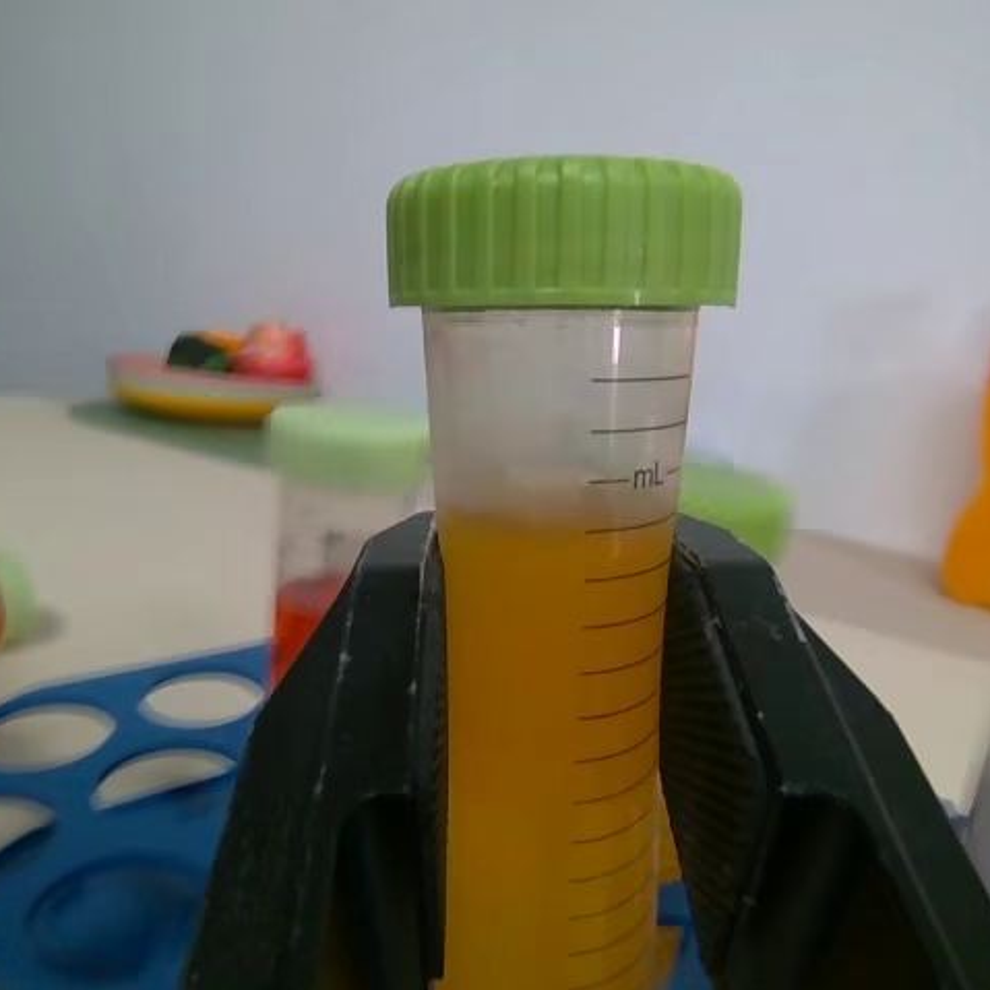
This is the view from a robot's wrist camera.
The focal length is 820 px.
Q: Width across the ribbed pale green cap at pixel 614,232, please.
A: Just about 1.2 centimetres.
Q: What's the end-to-end length of the ribbed pale green cap at pixel 614,232?
A: That's around 3.2 centimetres.
Q: Give me the depth of the ribbed pale green cap at pixel 614,232.
A: 6.6 centimetres or so.
